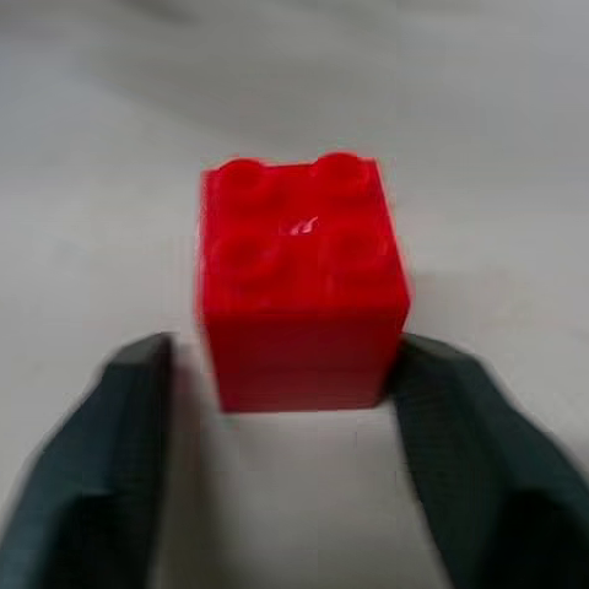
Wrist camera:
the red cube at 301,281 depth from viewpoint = 79 millimeters
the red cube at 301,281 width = 35 millimeters
